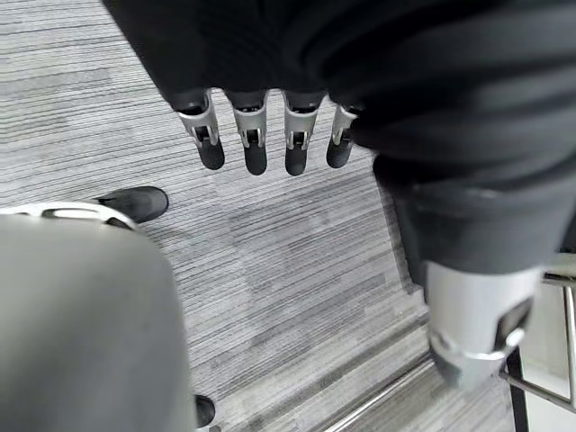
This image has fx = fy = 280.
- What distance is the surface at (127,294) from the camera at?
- 16.0 cm
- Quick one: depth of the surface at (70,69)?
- 49.1 cm
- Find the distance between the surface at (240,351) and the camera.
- 64.1 cm
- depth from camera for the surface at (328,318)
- 73.6 cm
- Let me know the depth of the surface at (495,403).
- 102.2 cm
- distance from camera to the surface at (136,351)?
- 14.4 cm
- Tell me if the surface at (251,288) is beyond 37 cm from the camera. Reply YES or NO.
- YES
